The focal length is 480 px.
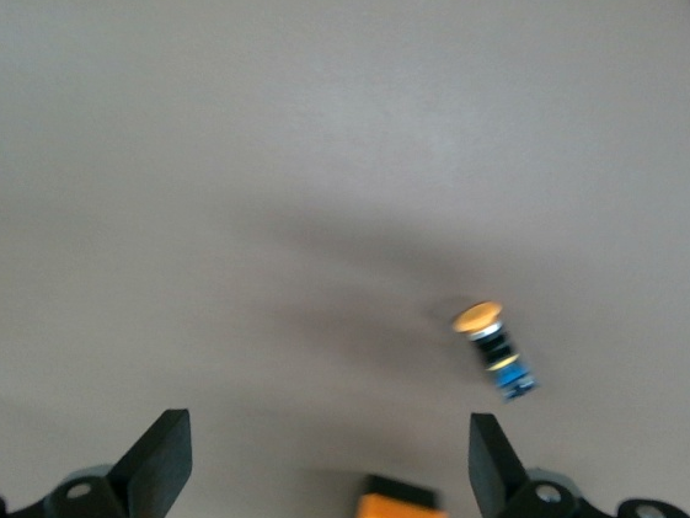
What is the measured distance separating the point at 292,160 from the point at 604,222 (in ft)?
0.892

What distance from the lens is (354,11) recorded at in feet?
1.264

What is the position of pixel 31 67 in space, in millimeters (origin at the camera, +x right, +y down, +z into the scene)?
(-277, -170, 427)

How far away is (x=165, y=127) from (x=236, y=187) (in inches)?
3.21

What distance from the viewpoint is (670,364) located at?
1.334ft

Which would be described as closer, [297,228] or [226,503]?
[297,228]

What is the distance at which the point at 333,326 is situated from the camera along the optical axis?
0.437 m

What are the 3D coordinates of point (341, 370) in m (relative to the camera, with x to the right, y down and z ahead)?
(-0.003, 0.104, 0.444)

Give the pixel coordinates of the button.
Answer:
(495,346)

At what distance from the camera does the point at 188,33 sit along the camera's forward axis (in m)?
0.405

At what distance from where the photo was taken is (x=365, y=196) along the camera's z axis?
41.2cm

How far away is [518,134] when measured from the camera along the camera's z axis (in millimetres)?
387

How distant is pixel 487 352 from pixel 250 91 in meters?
0.299

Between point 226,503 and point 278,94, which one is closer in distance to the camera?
point 278,94

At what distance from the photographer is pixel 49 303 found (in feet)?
1.533

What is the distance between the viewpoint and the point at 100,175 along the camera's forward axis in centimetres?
43.7

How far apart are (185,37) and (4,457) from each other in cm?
45.9
